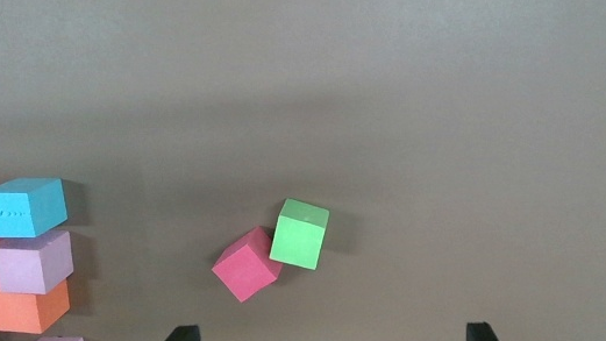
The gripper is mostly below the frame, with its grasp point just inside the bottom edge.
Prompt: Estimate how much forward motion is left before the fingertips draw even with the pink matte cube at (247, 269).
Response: roughly 389mm

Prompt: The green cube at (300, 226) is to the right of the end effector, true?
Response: nope

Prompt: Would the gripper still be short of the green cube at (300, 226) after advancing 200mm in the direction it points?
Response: yep

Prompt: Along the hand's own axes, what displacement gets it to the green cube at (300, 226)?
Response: 63mm left, 56mm down, 378mm forward

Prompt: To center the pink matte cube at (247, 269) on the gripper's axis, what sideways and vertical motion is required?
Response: 132mm left, 114mm down

